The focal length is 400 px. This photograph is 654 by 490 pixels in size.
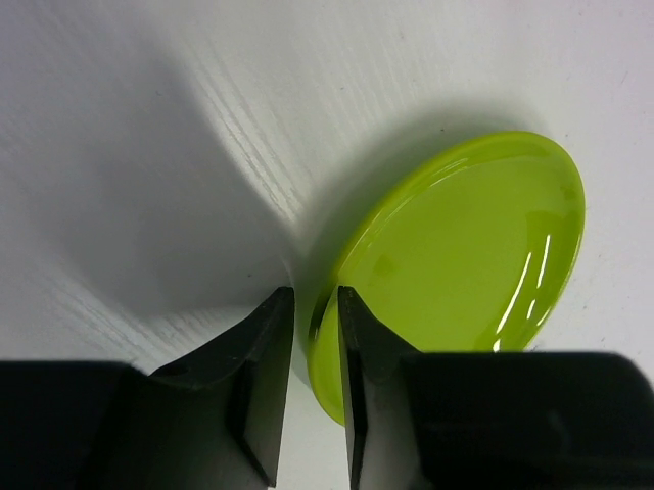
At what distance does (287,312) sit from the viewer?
130 mm

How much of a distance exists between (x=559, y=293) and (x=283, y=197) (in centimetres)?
16.1

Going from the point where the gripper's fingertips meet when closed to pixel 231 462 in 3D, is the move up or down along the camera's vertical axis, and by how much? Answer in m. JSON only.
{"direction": "down", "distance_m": 0.020}

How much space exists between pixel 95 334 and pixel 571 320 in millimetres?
277

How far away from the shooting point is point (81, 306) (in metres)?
0.118

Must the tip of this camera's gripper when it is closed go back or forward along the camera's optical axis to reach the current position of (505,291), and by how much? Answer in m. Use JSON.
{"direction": "forward", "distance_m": 0.046}

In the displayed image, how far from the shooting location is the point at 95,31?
0.092m

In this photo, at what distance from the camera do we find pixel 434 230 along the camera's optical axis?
0.495 ft

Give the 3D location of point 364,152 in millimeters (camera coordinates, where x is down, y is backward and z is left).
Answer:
(-34, -138, -12)

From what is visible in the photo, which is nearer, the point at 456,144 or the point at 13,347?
the point at 13,347

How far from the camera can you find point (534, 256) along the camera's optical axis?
19.2 cm

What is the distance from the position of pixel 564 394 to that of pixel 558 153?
0.152 m

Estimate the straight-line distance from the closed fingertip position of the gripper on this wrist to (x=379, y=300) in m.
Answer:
0.027

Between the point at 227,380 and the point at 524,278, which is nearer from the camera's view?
the point at 227,380

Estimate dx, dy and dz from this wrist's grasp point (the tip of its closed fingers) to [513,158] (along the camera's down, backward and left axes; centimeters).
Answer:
(-5.1, -0.1, -7.5)

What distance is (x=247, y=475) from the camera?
7.9 centimetres

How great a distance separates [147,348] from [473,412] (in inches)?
5.03

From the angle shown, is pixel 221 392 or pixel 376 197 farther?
pixel 376 197

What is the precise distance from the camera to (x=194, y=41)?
10.2cm

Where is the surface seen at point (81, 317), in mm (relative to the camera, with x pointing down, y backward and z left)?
(20, -120, 75)

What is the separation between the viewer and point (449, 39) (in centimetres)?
13.3

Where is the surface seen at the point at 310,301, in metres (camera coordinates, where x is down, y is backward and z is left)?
(0.019, -0.152, 0.007)

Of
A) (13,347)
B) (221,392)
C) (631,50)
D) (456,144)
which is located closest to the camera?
(221,392)

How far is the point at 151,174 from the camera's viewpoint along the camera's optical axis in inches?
4.37

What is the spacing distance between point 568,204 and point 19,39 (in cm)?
20.0

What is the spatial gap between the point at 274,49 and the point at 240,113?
2.0cm

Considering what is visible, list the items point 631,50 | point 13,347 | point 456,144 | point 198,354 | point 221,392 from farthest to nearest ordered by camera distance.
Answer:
1. point 631,50
2. point 456,144
3. point 13,347
4. point 198,354
5. point 221,392
